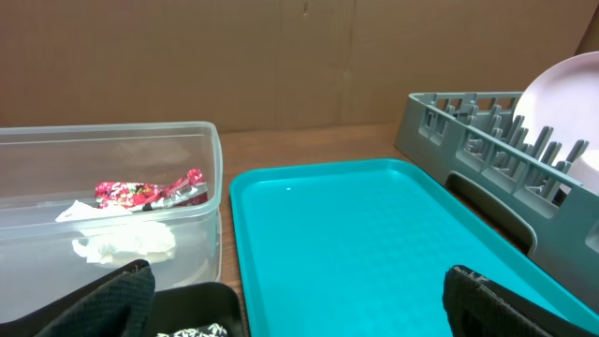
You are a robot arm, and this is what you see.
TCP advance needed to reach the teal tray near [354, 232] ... 23 cm
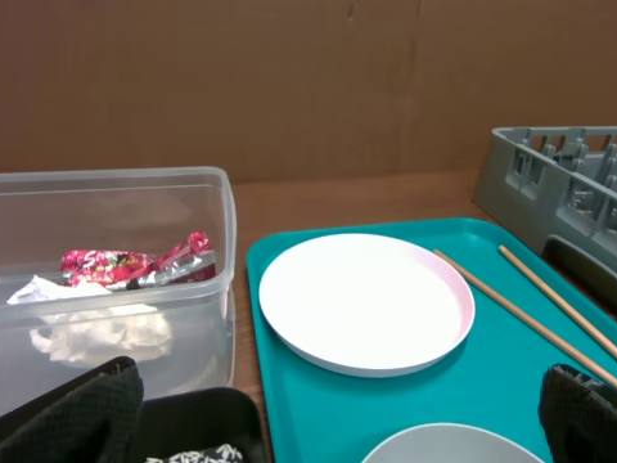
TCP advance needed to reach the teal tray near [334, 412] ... 13 cm
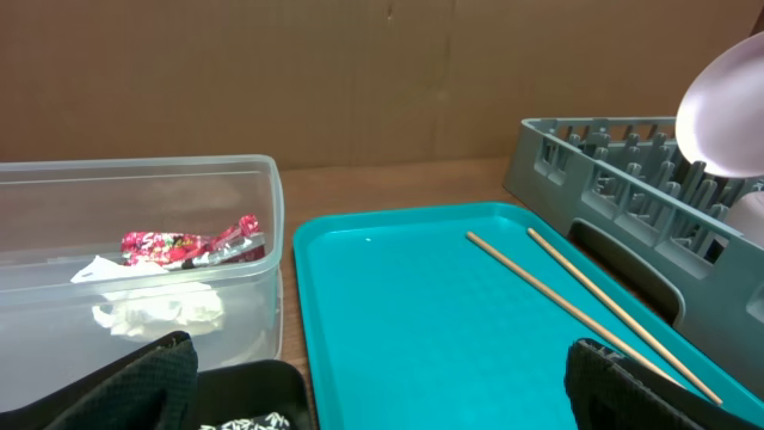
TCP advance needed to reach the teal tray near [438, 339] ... 17 cm
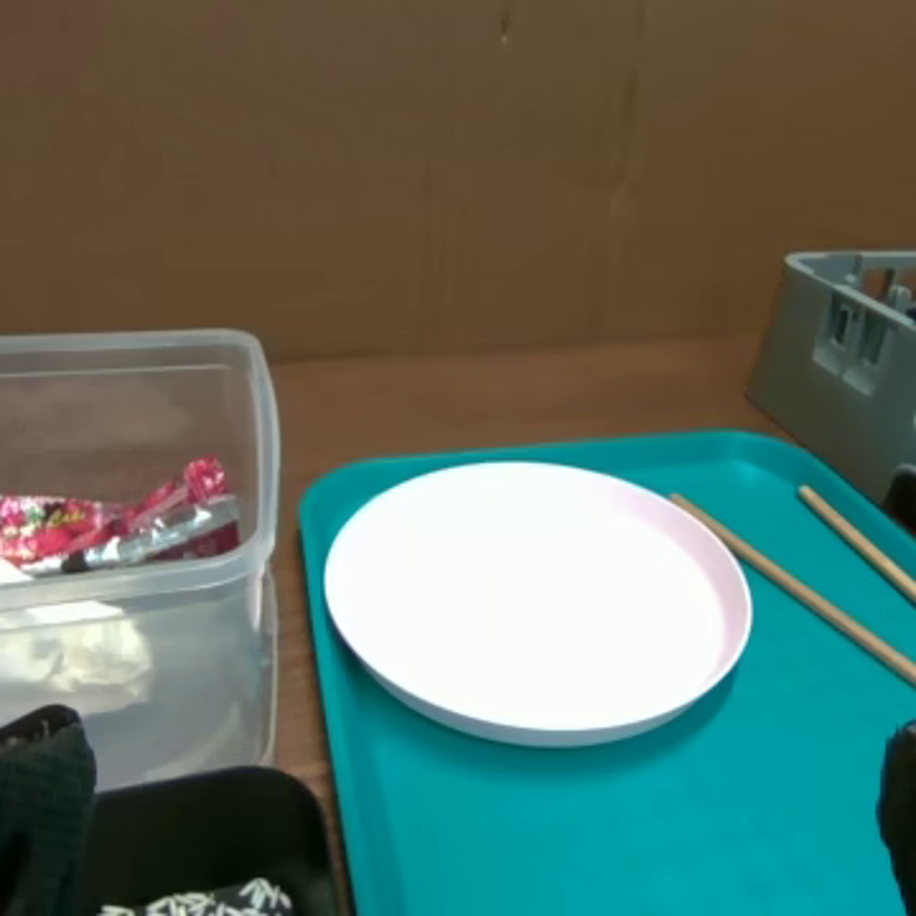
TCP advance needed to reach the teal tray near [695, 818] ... 13 cm
